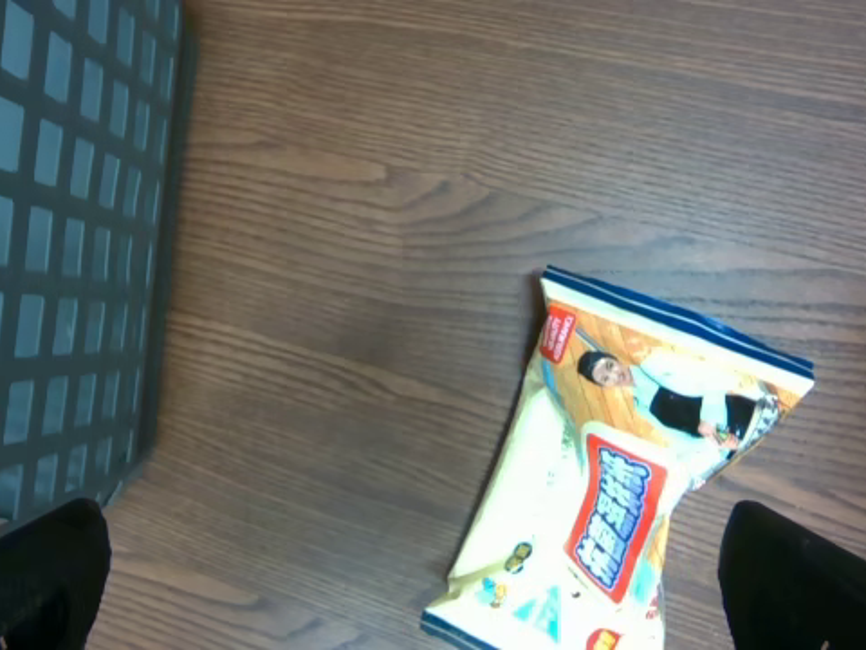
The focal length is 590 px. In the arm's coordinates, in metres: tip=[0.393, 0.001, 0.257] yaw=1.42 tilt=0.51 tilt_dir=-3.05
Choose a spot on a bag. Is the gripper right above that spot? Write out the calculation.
Bag: at (657, 390)
Where the gripper would land: (460, 400)
Offset right in the image ≈ 0.098 m
Offset up in the image ≈ 0.011 m
Image right, in the arm's axes = (cos(yaw), sin(yaw)) = (cos(1.42), sin(1.42)) = (0.150, 0.989)
Image up, in the arm's axes = (-sin(yaw), cos(yaw)) = (-0.989, 0.150)
Move = offset right * image right + offset up * image up = 0.098 * (0.150, 0.989) + 0.011 * (-0.989, 0.150) = (0.004, 0.099) m
New position = tip + move = (0.393, 0.001) + (0.004, 0.099) = (0.397, 0.100) m
Length of the move = sqrt(0.004^2 + 0.099^2) = 0.099 m
Lined up (within 0.02 m)? 0.099 >= 0.02, so no
